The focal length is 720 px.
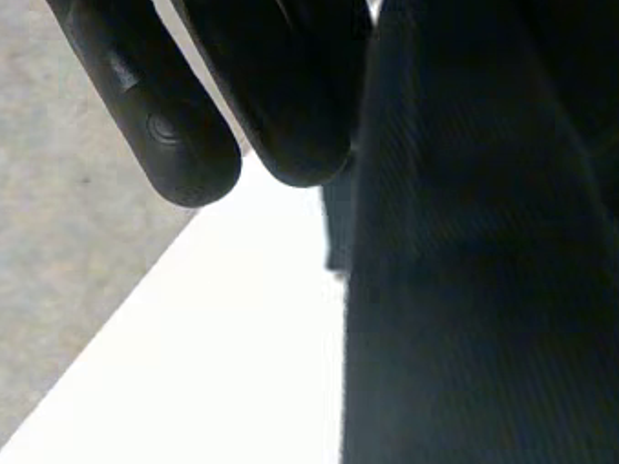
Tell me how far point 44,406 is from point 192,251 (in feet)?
0.642

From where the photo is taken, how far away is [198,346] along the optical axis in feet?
1.858

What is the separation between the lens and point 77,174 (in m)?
0.664

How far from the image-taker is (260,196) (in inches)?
25.42

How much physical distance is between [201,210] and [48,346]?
18.6cm

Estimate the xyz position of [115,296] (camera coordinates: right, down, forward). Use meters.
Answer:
(-0.181, 0.060, 0.703)

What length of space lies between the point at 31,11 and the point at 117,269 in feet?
0.790

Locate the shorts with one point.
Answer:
(618, 298)

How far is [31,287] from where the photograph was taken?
0.676m

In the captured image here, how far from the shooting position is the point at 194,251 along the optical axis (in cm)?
66.5

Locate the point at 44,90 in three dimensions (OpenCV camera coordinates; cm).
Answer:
(-22.7, -12.3, 63.8)

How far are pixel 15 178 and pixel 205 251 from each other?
175mm

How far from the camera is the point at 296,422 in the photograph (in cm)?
44.4

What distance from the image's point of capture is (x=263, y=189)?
64.7 cm

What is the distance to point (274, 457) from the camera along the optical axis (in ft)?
1.442
